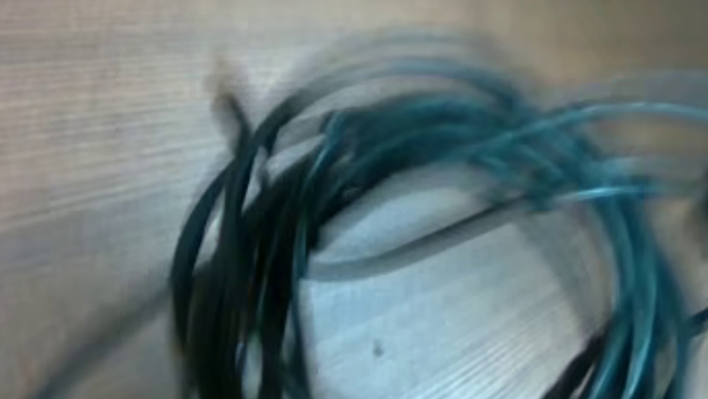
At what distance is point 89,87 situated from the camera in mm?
245

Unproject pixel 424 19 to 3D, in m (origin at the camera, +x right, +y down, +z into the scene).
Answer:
(0.040, -0.101, 0.372)

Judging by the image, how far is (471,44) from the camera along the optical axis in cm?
40.1

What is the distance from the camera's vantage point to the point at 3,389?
0.22 meters

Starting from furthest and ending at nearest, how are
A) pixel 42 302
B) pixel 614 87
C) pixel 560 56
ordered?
1. pixel 614 87
2. pixel 560 56
3. pixel 42 302

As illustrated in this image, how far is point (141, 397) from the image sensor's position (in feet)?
0.81

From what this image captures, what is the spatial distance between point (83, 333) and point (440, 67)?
23.2cm

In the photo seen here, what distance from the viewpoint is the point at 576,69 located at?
1.613 feet

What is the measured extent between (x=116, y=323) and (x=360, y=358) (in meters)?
0.11

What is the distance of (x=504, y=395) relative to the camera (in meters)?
0.39

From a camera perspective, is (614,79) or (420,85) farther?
(614,79)

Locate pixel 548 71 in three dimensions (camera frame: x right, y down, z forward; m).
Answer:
(0.138, -0.091, 0.462)

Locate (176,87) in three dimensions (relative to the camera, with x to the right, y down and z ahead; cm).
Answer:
(-6.7, -4.3, 26.7)

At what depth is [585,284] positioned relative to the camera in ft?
1.51

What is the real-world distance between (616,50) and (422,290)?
320mm

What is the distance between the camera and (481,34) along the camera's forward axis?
40.9 cm

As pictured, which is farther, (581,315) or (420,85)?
(581,315)

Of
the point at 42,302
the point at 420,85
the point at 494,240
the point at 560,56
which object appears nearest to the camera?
the point at 42,302

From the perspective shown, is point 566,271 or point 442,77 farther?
point 566,271

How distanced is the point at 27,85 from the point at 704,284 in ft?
2.05

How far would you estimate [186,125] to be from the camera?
10.56 inches

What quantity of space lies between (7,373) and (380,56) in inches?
8.44
